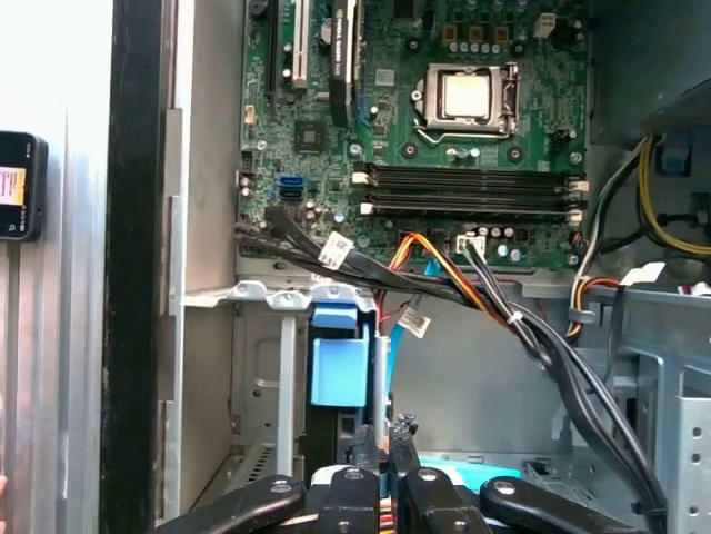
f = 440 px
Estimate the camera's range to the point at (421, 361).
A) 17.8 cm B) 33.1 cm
B
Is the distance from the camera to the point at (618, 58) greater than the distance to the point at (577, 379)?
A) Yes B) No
A
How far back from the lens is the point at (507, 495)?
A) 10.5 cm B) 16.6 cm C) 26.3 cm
A
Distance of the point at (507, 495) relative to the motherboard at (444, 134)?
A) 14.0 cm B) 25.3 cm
B
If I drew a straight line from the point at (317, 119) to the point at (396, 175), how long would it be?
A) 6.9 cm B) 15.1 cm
A
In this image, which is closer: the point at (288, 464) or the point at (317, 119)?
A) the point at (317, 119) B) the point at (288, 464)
B
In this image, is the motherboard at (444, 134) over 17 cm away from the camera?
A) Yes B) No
A
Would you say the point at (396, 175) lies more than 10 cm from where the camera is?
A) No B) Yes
B
